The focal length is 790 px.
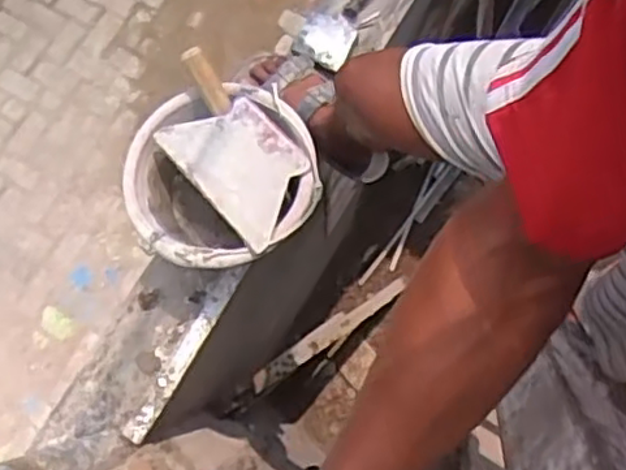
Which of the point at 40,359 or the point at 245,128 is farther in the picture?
the point at 40,359

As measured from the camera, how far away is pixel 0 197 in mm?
2782

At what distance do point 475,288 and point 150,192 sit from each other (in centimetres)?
65.3

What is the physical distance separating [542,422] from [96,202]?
97.20 inches

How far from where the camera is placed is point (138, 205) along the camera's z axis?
3.266 ft

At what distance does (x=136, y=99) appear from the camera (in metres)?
2.777

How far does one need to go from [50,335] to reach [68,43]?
102.7cm

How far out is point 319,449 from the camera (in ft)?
8.091

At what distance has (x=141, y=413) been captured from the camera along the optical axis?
1065mm

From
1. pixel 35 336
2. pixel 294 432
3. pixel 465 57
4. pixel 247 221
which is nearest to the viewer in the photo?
pixel 465 57

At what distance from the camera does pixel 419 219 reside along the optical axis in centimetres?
250.2

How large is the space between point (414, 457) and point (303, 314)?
1994 mm

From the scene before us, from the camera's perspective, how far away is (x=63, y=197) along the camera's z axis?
2.814 m

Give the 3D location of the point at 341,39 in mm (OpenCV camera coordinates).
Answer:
(41, -283, 1124)

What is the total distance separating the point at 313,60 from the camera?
3.597 feet

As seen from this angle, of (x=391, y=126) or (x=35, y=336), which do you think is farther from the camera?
(x=35, y=336)

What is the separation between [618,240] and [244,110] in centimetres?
66.8

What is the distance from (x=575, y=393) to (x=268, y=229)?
1.671 ft

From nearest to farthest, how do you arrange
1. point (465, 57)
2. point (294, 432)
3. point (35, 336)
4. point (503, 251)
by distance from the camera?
1. point (503, 251)
2. point (465, 57)
3. point (294, 432)
4. point (35, 336)

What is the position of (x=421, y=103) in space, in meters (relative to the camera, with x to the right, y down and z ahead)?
(0.089, -0.109, 0.646)

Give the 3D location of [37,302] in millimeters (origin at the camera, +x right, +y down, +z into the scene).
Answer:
(-971, 235, 2807)

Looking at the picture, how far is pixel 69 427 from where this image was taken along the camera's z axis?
107.2 centimetres

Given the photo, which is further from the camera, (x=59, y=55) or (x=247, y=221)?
(x=59, y=55)
